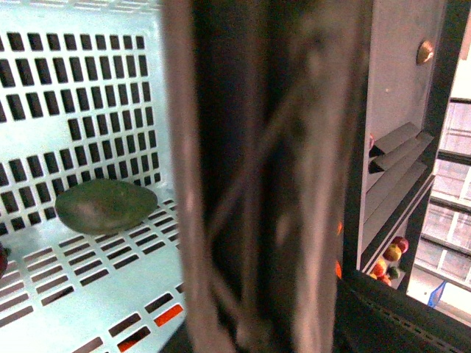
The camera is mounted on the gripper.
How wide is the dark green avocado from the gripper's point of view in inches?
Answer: The estimated width of the dark green avocado is 2.2 inches.
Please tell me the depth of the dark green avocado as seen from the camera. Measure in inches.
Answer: The dark green avocado sits 11.1 inches from the camera.
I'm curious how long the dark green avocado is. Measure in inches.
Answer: The length of the dark green avocado is about 3.9 inches.
